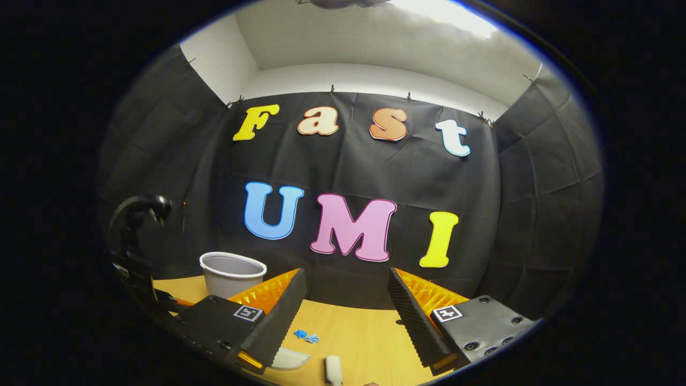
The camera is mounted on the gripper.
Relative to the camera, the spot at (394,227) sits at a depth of 27 inches.
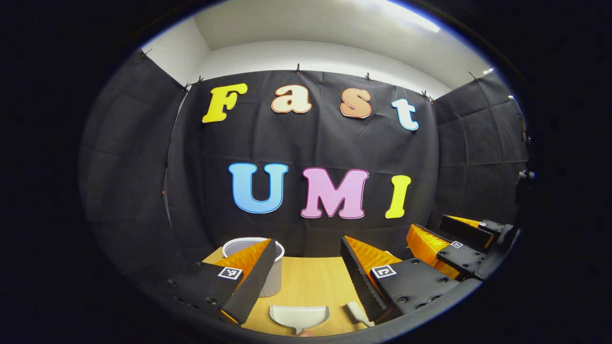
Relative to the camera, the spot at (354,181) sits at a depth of 23 inches.
